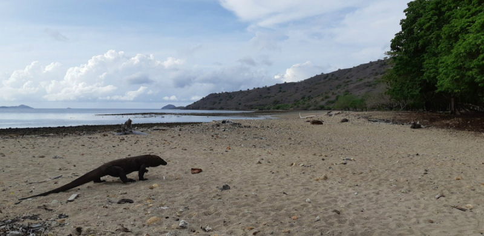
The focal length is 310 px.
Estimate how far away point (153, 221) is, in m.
4.633
